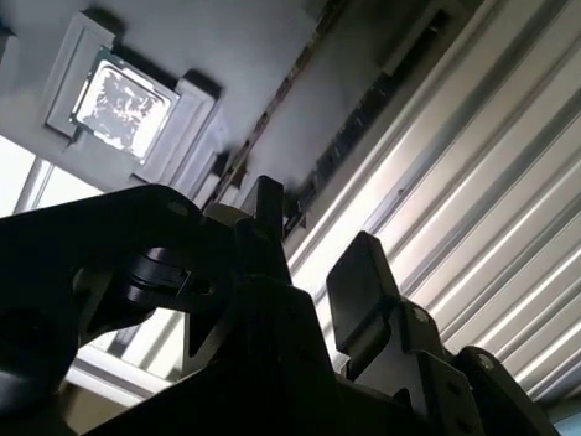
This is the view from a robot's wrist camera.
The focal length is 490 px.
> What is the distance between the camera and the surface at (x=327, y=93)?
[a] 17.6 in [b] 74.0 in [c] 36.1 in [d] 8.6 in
[d]
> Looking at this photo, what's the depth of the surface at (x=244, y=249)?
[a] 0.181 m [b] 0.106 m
[b]
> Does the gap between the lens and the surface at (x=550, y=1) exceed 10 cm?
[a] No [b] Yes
[b]
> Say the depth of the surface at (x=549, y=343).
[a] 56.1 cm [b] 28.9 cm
[b]
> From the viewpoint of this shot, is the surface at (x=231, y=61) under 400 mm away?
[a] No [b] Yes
[b]
